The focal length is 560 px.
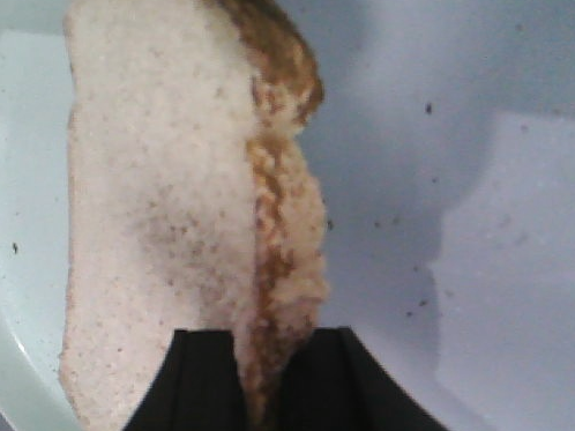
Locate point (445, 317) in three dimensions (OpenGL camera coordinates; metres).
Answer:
(0.033, -0.021, -0.119)

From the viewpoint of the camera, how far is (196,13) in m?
0.111

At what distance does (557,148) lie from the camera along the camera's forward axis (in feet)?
0.336

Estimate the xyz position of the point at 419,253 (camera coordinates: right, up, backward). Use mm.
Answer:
(28, -8, -121)

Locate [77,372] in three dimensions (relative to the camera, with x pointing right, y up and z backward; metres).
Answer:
(-0.062, -0.047, -0.165)

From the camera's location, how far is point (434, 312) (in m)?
0.121

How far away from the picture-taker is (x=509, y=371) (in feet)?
0.371

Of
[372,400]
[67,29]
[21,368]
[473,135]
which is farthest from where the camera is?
[21,368]

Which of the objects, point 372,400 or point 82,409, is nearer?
point 372,400

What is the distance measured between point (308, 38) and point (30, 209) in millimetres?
126

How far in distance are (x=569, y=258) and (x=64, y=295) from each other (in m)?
0.159

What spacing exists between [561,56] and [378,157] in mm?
38

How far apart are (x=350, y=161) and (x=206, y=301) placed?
0.044 metres

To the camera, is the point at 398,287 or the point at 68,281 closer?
the point at 398,287

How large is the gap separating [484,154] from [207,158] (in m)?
0.053

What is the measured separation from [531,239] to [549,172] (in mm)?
13

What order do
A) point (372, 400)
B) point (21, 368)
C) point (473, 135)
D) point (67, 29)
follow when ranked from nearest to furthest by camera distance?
point (372, 400) → point (473, 135) → point (67, 29) → point (21, 368)

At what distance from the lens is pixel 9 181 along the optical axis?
204 millimetres

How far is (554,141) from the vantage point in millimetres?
102

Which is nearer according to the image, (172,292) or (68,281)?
(172,292)

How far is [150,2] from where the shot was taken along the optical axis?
12.2 cm

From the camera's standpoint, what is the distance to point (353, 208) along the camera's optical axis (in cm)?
12.9

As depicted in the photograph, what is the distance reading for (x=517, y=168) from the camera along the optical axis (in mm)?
107
